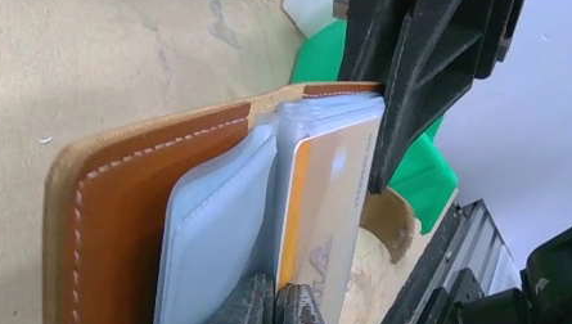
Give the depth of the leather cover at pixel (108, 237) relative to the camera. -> 0.088 metres from the camera.
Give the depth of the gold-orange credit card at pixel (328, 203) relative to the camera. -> 0.155 metres from the camera.
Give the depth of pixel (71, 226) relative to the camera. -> 0.082 metres from the camera.
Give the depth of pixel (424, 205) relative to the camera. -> 0.468 metres from the camera.
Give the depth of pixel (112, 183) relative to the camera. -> 0.087 metres from the camera.
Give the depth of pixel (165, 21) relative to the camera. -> 0.364 metres from the camera.
